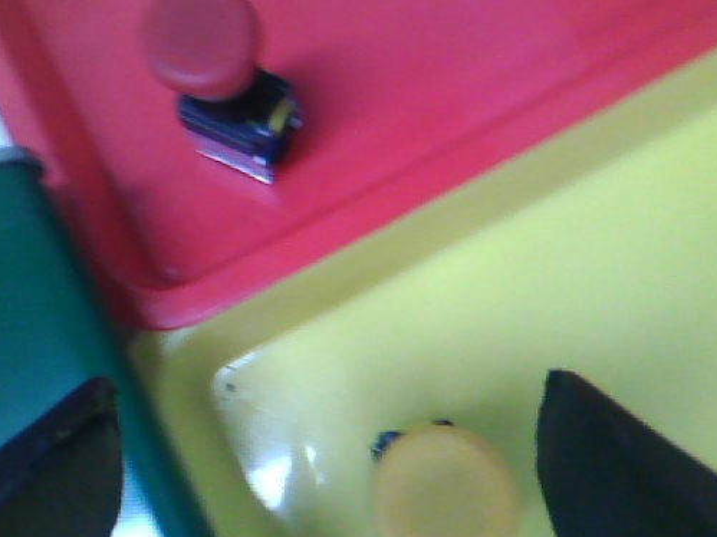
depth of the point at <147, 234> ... 28.1 cm
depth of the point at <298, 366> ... 26.8 cm
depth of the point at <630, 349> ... 26.8 cm
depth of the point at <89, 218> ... 25.1 cm
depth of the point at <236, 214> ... 28.3 cm
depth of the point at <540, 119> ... 25.7 cm
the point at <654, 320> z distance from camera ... 27.1 cm
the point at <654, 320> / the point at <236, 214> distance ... 16.4 cm
